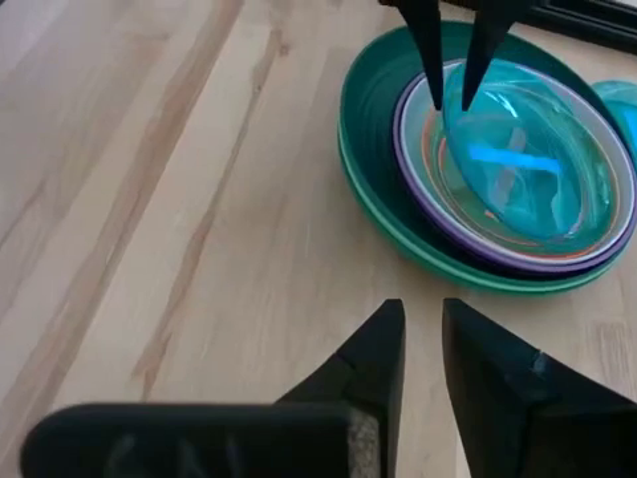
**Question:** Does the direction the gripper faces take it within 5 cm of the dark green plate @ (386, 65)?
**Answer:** No.

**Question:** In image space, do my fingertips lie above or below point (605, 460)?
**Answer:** Above.

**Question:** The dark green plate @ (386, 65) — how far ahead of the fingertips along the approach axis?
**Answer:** 10.8 in.

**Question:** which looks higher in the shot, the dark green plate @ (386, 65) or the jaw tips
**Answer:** The dark green plate @ (386, 65).

